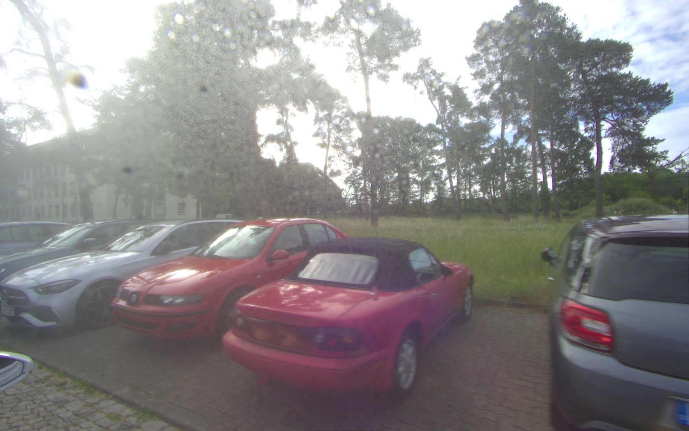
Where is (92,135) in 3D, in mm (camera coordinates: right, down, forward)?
(-22307, -7312, 31096)

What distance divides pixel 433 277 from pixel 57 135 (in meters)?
30.6

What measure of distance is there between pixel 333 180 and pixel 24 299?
169 feet

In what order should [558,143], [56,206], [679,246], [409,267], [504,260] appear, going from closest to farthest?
[679,246], [409,267], [504,260], [558,143], [56,206]

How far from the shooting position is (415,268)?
3.52 m

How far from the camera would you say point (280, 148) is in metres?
14.2

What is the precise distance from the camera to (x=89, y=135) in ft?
105

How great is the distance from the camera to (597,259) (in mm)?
2389

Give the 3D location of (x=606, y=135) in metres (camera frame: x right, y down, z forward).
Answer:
(29.59, -9.41, 39.91)

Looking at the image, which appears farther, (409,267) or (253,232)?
(253,232)

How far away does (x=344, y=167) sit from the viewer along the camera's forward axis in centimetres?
5709

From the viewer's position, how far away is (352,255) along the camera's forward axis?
356 cm

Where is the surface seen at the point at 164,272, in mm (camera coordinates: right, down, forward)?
(-2302, 612, 4500)

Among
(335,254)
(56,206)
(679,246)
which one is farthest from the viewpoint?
(56,206)

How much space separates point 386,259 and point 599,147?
4389 cm

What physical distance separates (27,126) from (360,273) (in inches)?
1074

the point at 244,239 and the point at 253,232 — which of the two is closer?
the point at 253,232

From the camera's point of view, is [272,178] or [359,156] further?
[359,156]

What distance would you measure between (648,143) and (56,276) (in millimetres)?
46907

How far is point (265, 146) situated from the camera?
47.9 feet

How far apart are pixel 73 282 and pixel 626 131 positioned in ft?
155

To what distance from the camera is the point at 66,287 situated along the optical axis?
468cm

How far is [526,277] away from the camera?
6.88 metres
